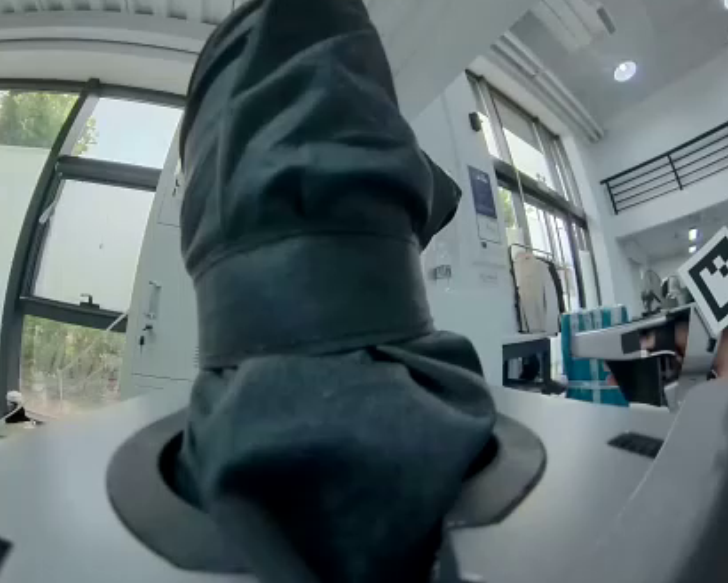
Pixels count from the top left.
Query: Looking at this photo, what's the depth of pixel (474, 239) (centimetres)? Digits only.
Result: 210.1
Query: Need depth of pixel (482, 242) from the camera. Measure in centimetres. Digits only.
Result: 214.6
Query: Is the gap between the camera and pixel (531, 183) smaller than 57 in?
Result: nope
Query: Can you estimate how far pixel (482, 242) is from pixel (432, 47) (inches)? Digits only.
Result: 59.4
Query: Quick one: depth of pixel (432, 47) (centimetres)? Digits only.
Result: 129.3
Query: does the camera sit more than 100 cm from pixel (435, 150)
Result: yep
